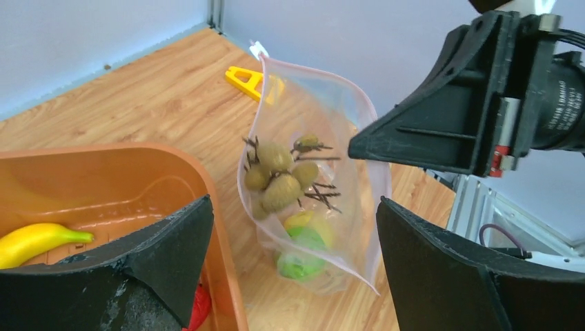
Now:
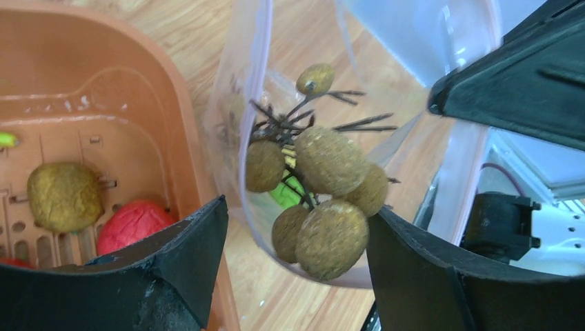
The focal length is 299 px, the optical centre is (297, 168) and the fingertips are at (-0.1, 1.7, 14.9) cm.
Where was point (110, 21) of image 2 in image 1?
[160, 146]
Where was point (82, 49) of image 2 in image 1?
[145, 168]
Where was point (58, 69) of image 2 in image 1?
[127, 183]
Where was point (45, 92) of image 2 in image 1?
[116, 201]
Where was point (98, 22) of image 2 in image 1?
[152, 148]
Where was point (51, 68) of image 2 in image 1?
[123, 183]
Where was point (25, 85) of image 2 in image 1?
[102, 198]
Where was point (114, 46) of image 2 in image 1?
[164, 162]
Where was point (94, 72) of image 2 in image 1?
[150, 182]
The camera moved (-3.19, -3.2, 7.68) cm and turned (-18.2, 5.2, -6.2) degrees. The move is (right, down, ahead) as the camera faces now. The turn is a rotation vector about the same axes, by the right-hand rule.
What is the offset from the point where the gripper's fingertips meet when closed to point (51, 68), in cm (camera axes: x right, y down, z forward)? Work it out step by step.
Same point in image 1: (123, 183)
Lens distortion: small
Corrected for the turn = (123, 183) rotated by (18.2, -5.2, 6.2) degrees = (80, 61)
Shift in x = 80 − 51 = 29 px
Pixels from centre = 80 − 297 = -217 px
Depth = (focal length × move right − pixels from centre × move ahead) ÷ shift = (299 × (-3.19) − (-217) × 7.68) ÷ 29 = (-953.81 − (-1666.56)) ÷ 29 = 712.75 ÷ 29 = 24.6 cm
Right of the camera ≈ -20.6 cm
Down from the camera ≈ -8.4 cm
From the fingertips = (right, down, depth) − fingertips = (-20.6, -8.4, 24.6) − (-0.1, 1.7, 14.9) = (-20.5, -10.1, 9.7) cm
Between the fingers? no
